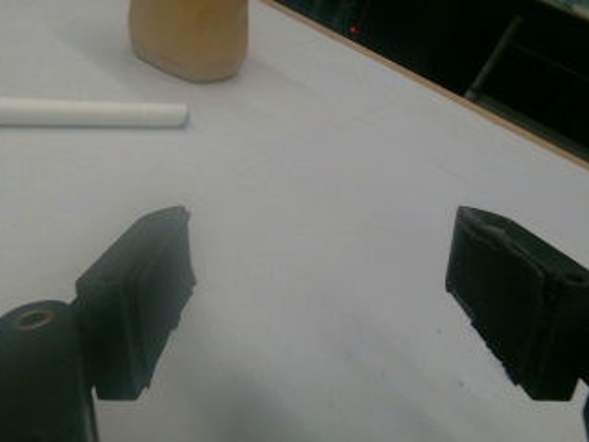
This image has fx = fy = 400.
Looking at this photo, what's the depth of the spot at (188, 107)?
Around 24.8 cm.
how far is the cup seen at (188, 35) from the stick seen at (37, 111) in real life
Around 10.7 cm.
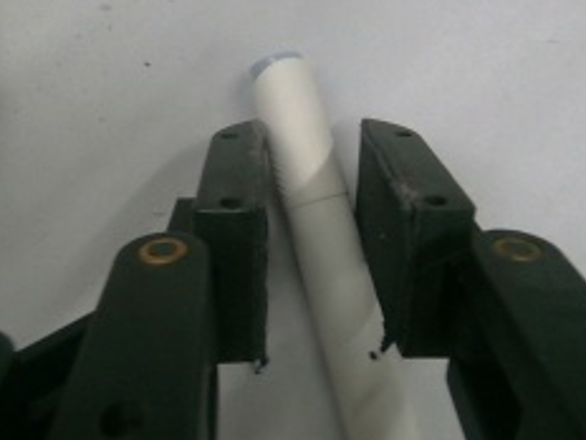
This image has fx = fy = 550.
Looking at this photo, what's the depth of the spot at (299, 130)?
Around 9.3 cm.
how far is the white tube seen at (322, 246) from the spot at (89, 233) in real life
Around 4.7 cm.
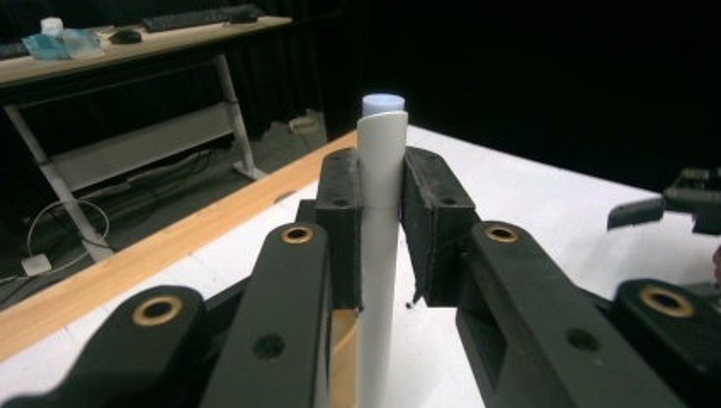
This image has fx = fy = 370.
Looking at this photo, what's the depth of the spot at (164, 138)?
Around 160.0 cm.
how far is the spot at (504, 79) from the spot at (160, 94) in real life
Around 135.5 cm.
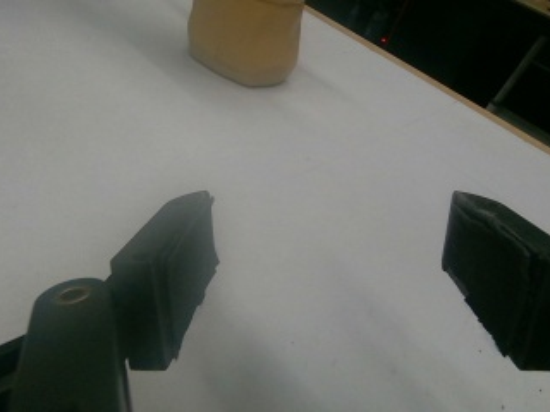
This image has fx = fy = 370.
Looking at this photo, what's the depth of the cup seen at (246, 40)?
Around 25.2 cm.
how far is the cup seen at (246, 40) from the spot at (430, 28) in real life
Around 162.7 cm.
